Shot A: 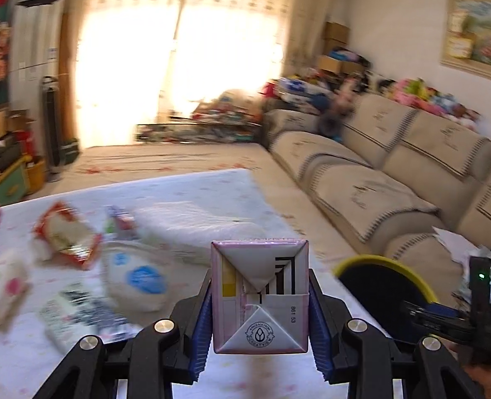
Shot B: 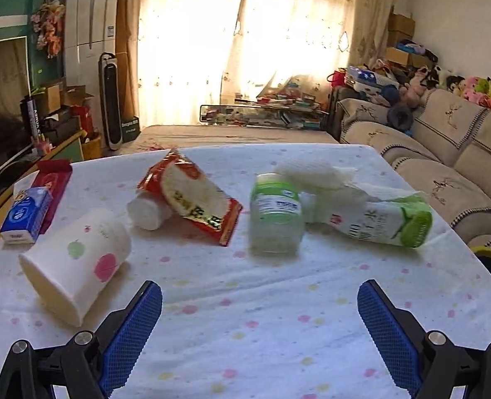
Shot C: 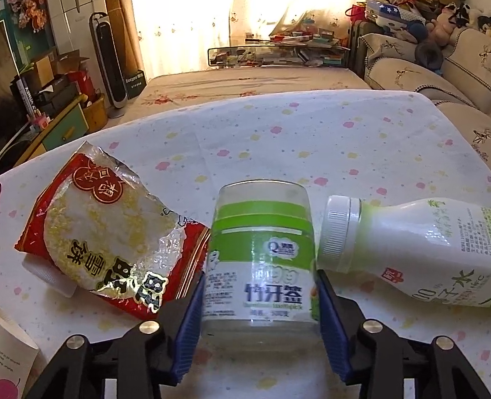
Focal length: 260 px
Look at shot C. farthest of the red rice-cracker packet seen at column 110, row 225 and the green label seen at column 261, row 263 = The red rice-cracker packet
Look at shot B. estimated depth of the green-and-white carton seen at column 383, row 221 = 0.23m
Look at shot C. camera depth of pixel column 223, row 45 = 2.20m
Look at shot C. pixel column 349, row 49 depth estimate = 1.93m
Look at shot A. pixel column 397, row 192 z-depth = 1.21m
